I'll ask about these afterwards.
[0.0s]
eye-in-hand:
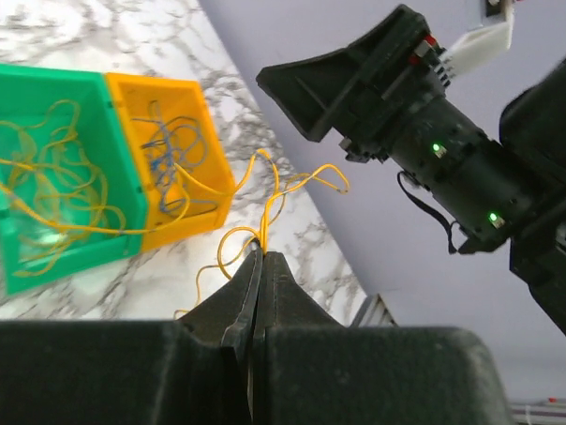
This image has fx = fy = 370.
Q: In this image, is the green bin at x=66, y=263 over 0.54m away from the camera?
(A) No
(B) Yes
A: A
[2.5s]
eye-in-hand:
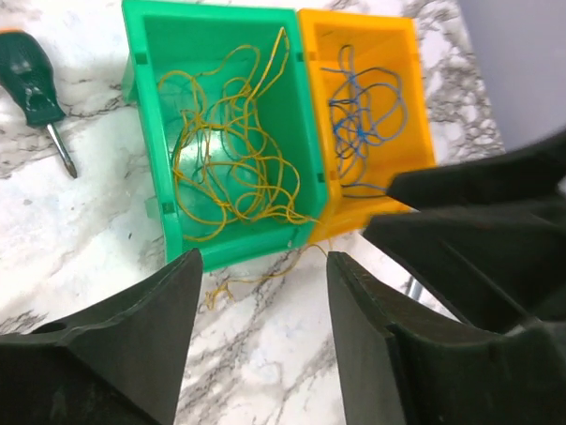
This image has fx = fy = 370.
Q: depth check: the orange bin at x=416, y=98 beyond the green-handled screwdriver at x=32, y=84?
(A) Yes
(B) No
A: A
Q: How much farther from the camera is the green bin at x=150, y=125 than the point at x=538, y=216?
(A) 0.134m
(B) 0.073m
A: B
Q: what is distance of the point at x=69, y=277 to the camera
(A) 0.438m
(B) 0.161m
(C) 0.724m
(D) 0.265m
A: D
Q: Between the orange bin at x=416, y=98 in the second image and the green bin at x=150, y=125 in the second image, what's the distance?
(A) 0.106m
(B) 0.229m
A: B
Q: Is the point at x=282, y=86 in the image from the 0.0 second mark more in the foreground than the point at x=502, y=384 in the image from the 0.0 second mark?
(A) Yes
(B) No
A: A
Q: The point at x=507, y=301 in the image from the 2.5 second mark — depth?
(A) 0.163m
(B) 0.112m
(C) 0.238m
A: A
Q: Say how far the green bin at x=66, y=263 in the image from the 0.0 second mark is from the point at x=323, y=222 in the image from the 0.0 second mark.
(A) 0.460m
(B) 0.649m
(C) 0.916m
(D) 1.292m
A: A
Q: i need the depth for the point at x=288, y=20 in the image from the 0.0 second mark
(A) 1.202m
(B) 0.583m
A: B
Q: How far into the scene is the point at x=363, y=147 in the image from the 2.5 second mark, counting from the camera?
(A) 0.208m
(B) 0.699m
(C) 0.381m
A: C
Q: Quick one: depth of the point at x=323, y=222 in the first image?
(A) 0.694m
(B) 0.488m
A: A
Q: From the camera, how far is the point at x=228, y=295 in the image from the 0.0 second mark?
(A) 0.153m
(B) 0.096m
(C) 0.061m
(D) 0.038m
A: B
